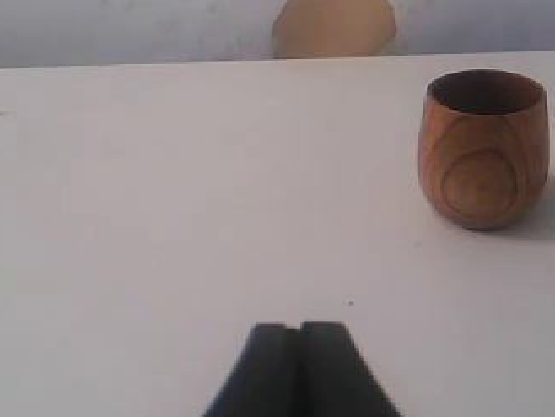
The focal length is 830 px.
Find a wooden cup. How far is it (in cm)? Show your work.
Position in the image: (484, 146)
Edges: (419, 150), (549, 150)
Apparent size = 549 - 419 = 130 px
Physical size: about 6.1 cm
Depth = focal length * physical size / apparent size = 830 * 6.1 / 130 = 38.9 cm
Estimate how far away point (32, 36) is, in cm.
65.6
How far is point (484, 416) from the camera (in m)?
0.303
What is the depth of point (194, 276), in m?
0.391
